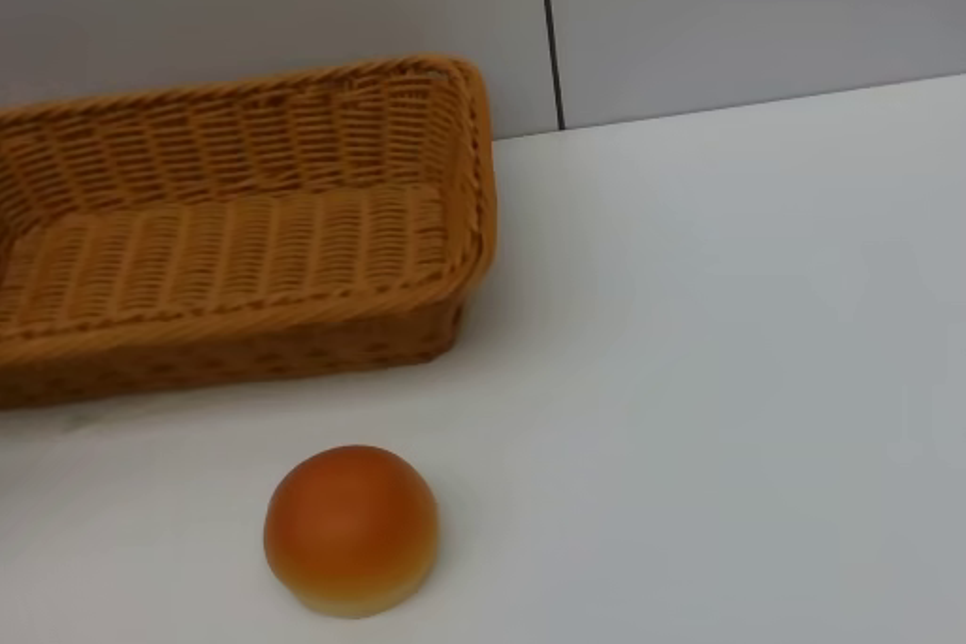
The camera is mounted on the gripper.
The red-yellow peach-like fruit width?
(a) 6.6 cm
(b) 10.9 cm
(a) 6.6 cm
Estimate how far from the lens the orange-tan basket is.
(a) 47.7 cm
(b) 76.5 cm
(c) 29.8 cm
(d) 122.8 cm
(a) 47.7 cm
